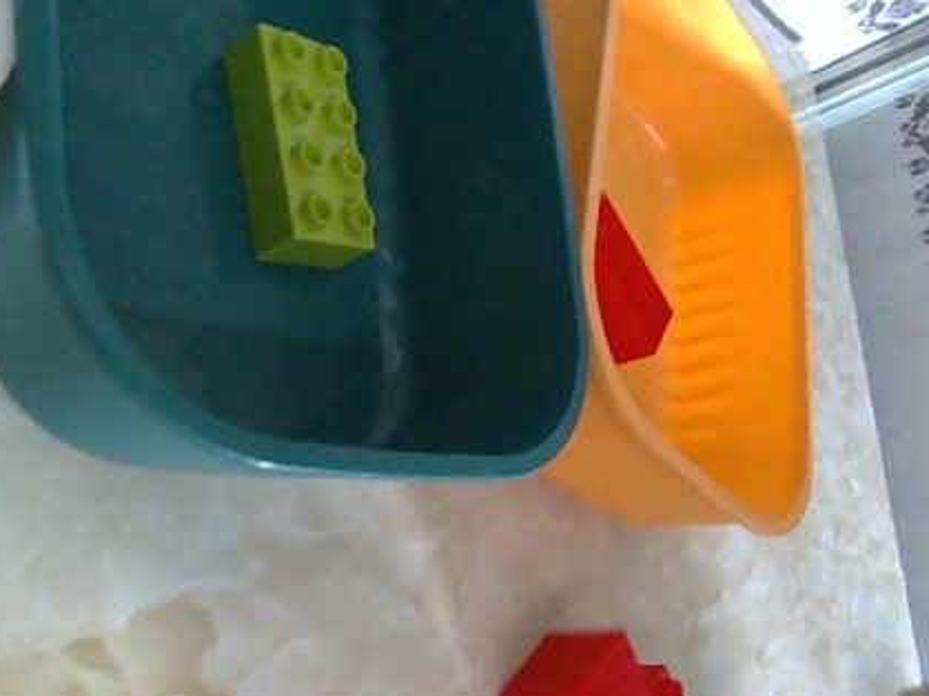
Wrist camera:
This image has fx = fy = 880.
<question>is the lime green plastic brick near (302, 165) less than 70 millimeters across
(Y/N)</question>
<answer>Y.</answer>
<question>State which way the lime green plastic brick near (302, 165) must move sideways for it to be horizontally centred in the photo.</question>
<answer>Right.</answer>
